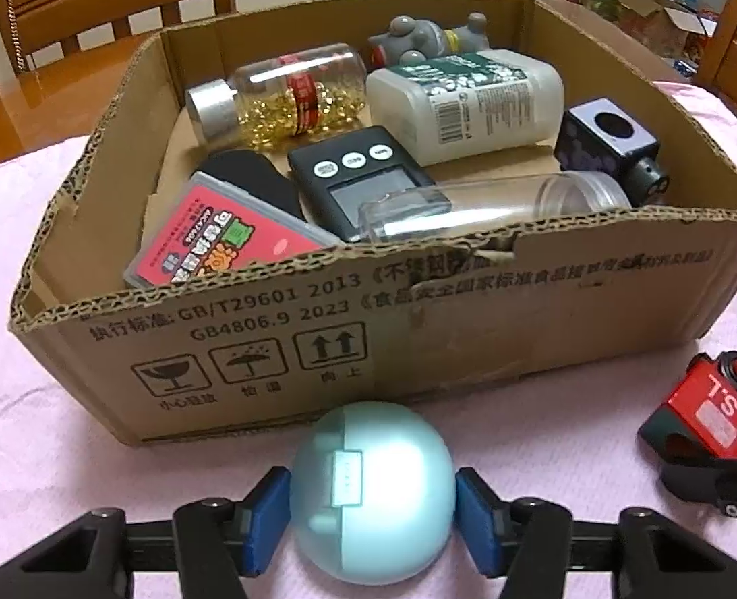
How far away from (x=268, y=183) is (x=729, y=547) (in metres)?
0.244

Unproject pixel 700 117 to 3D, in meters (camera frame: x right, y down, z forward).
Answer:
(0.276, -0.162, 0.336)

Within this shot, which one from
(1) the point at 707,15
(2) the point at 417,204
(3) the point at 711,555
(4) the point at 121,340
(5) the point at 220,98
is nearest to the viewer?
(3) the point at 711,555

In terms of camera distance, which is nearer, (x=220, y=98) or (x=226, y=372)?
(x=226, y=372)

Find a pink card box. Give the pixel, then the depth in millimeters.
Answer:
(224,240), 189 millimeters

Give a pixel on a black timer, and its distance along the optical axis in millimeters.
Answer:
[359,177], 223 millimeters

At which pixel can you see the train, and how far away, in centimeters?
[709, 411], 14.5 centimeters

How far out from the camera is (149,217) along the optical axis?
0.746 feet

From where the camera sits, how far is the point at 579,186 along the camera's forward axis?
0.532 ft

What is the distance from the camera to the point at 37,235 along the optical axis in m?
0.135

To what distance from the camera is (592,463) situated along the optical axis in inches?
6.46

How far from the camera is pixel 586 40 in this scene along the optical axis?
244mm

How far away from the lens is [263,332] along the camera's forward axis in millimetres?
134

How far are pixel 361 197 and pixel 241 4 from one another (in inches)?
78.14

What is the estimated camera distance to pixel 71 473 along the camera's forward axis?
0.163 metres

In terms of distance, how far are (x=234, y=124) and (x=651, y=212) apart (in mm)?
196

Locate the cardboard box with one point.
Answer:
(447, 324)

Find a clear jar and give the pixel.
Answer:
[488, 206]

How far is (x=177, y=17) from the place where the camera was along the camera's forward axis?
680 mm

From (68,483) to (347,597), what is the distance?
116 mm

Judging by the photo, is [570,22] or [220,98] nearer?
[220,98]

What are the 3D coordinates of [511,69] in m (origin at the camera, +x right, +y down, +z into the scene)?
(0.070, -0.116, 0.225)

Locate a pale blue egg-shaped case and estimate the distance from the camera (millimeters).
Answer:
(373,480), 133 millimeters
